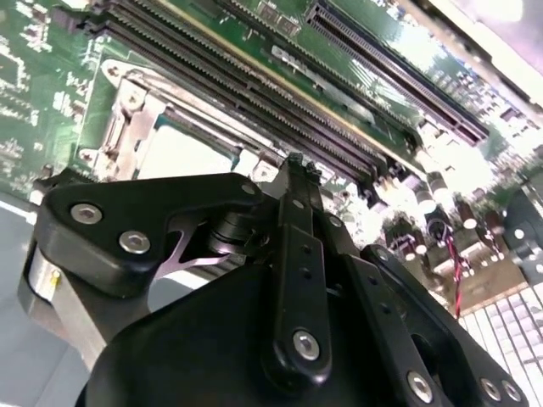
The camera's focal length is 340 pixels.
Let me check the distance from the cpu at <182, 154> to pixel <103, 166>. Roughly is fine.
Roughly 5 cm
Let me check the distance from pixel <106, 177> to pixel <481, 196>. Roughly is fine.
Roughly 20 cm
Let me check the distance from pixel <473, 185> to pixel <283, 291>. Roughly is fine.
Roughly 14 cm
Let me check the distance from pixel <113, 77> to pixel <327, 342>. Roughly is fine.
Roughly 14 cm
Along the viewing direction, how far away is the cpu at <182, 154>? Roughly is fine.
Roughly 16 cm
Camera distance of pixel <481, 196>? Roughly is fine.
Roughly 17 cm
